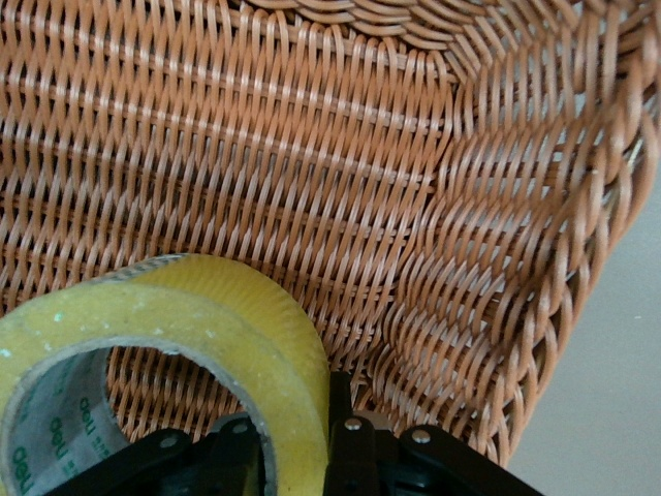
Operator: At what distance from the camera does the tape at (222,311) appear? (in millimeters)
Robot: Depth: 100 mm.
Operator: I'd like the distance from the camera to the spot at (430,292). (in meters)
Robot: Somewhere near 0.154 m.
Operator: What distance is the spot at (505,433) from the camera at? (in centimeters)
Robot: Maybe 11.8 cm.
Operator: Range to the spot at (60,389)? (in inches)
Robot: I'd say 5.0 in.
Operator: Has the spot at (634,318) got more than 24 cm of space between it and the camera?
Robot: no
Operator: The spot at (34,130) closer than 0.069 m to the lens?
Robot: no
